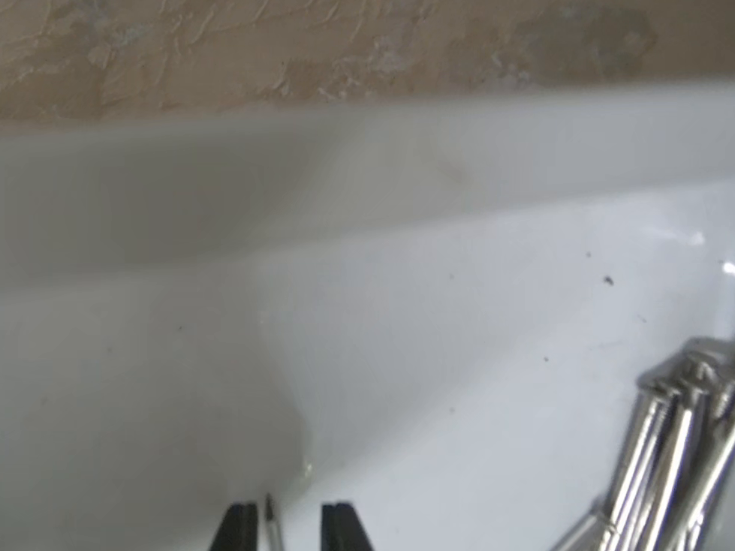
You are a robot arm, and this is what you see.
From where the picture was taken, the spot at pixel column 582, row 397 is about 13cm away.
From where the picture was taken, the spot at pixel column 573, row 392 is about 13cm away.
Going straight from the spot at pixel column 592, row 269 to the spot at pixel column 585, row 421 covers 3cm.
The range from the camera to the spot at pixel column 206, row 120 is 14cm.
